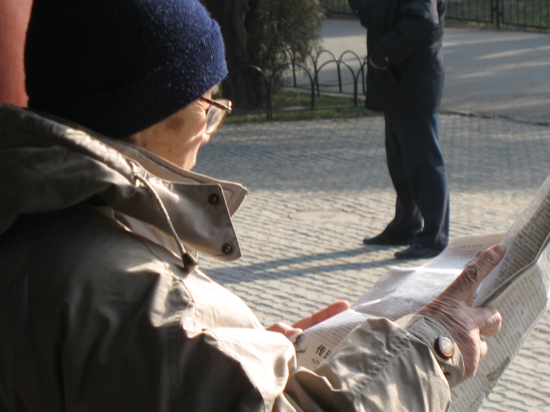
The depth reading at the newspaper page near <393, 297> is 1.70m.
